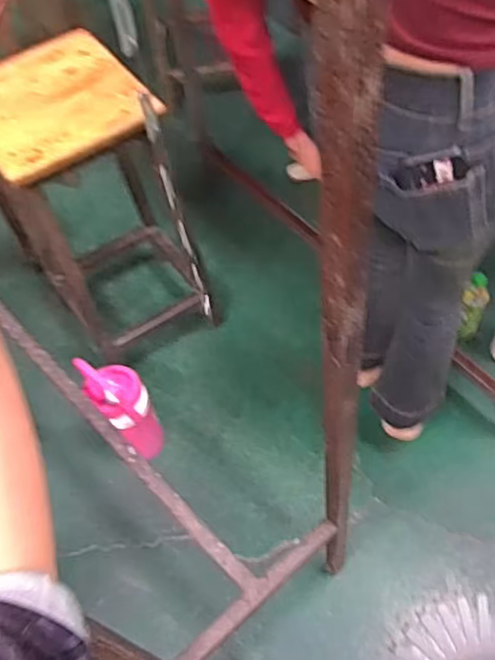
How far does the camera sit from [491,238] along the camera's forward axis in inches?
37.35

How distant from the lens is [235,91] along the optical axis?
6.680ft

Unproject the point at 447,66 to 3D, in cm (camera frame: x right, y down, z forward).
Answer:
(21.4, -27.3, 71.3)

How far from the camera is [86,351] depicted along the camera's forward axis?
1.771 meters

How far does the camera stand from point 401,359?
1.290m

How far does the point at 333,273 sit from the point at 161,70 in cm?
184.7

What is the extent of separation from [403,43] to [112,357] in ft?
3.861

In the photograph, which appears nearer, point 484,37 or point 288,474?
point 484,37

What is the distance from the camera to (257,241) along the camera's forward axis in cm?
195.6

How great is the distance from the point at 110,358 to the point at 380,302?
746 millimetres

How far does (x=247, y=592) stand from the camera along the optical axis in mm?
1019

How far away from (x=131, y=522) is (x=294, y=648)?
1.533ft

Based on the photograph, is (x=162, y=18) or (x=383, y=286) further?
(x=162, y=18)

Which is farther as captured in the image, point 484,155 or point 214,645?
point 214,645

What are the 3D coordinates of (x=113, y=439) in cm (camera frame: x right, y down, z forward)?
(-24.4, 20.9, 122.5)

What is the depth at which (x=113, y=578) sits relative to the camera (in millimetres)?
1404

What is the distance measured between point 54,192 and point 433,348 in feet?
4.437

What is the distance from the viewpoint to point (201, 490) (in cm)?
151.2

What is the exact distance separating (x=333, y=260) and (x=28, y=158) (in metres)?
0.847

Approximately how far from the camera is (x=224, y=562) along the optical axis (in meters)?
1.043

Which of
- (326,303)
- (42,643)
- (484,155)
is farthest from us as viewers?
(484,155)

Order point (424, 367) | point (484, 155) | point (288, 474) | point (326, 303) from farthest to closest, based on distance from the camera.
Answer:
1. point (288, 474)
2. point (424, 367)
3. point (484, 155)
4. point (326, 303)

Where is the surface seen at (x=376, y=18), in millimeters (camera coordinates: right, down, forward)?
(74, -169, 383)
